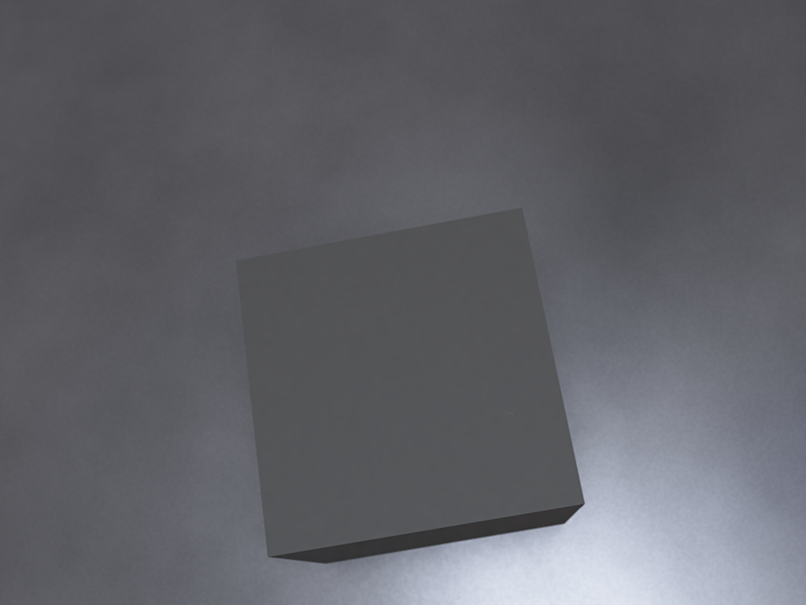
<question>Give me the depth of the cube at column 404, row 391. [centimeters]</question>
<answer>The range from the camera to the cube at column 404, row 391 is 18.4 centimetres.</answer>
<question>please estimate depth for the spot at pixel column 426, row 372
[centimeters]</question>
<answer>From the viewpoint of this photo, the spot at pixel column 426, row 372 is 18.5 centimetres away.</answer>
<question>Which one is farther, camera-wise: the spot at pixel column 624, row 332 or the spot at pixel column 467, row 250?</question>
<answer>As for the spot at pixel column 624, row 332 and the spot at pixel column 467, row 250, the farther away is the spot at pixel column 624, row 332.</answer>
<question>If you measured straight from the spot at pixel column 330, row 417 to the cube at column 404, row 391 with a ruler, what would you get, in centimeters?</question>
<answer>Measured point to point, the spot at pixel column 330, row 417 and the cube at column 404, row 391 are 1.6 centimetres apart.</answer>
